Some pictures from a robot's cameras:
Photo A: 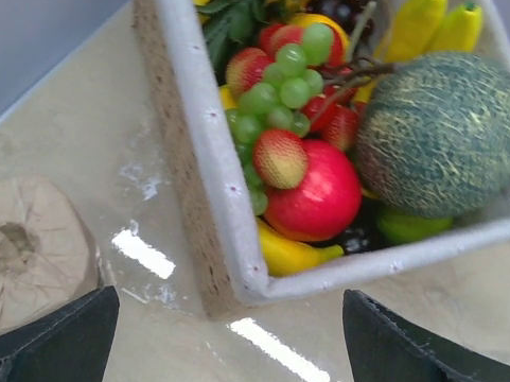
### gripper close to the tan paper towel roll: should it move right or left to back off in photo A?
Right.

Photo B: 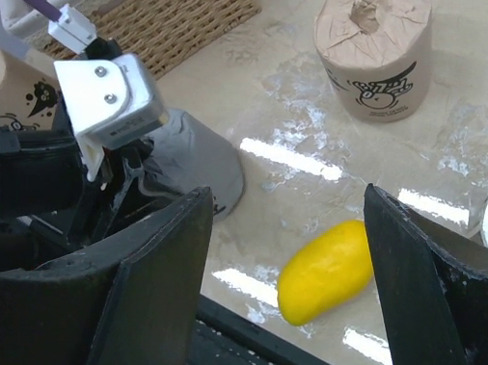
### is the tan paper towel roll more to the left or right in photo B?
Right.

